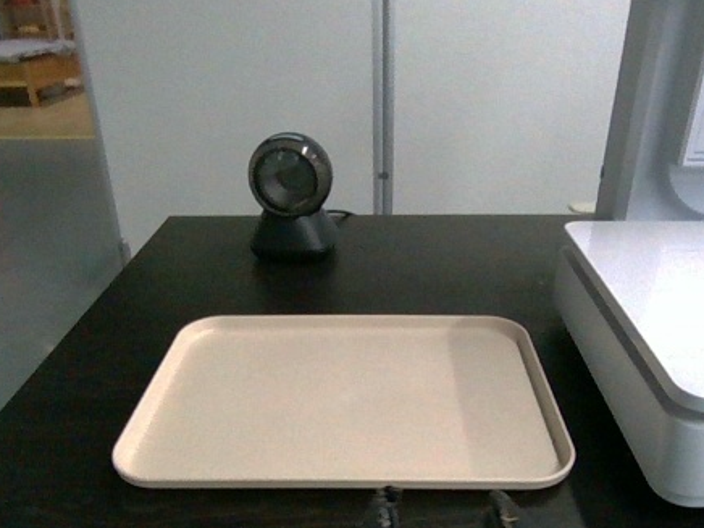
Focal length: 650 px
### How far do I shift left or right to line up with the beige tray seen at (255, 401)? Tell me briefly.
Probably 10.2 centimetres left.

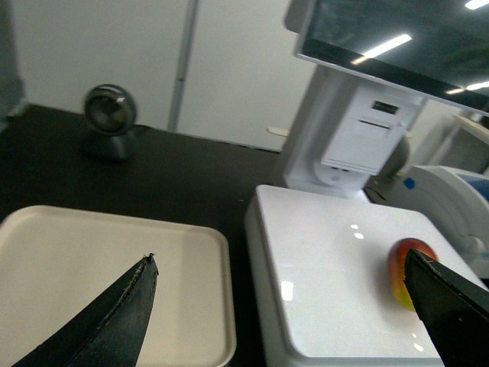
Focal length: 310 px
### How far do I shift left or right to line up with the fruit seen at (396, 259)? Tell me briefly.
Probably 17.9 centimetres right.

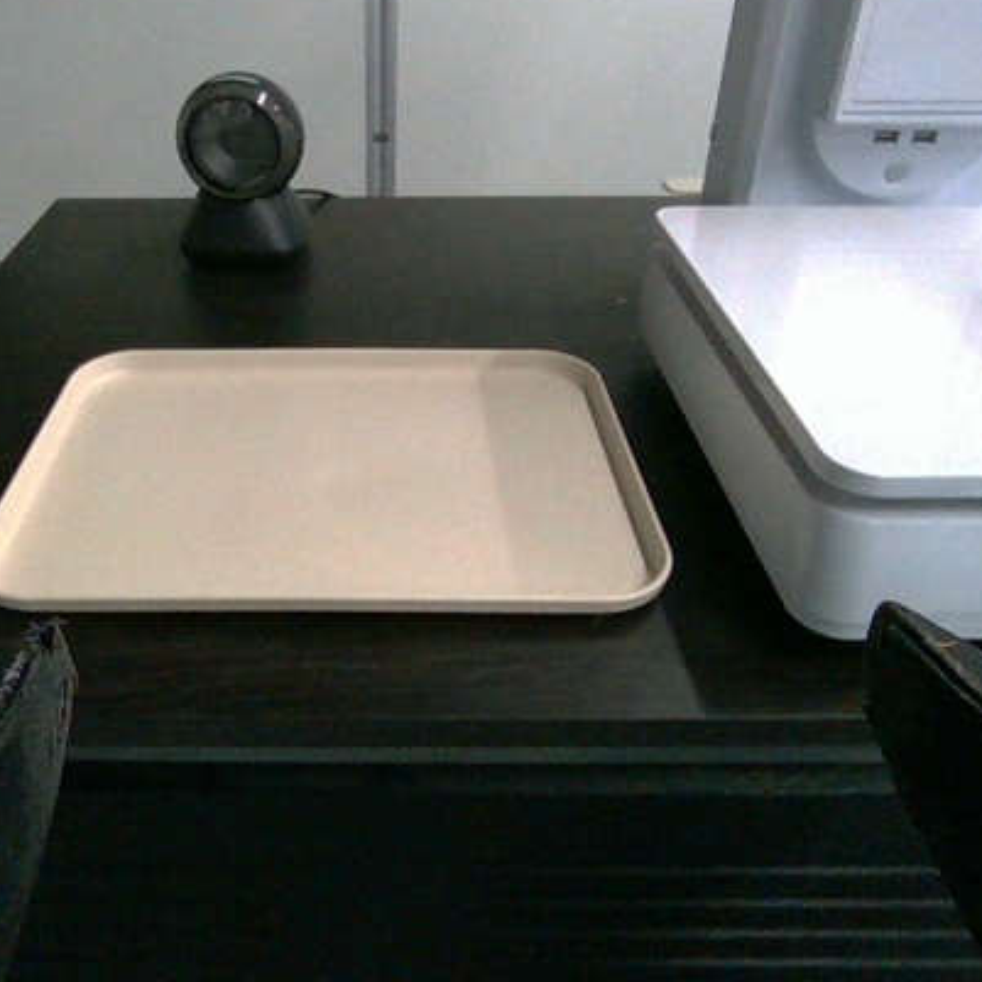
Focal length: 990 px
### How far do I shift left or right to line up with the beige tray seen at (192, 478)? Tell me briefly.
Probably 9.9 centimetres left.

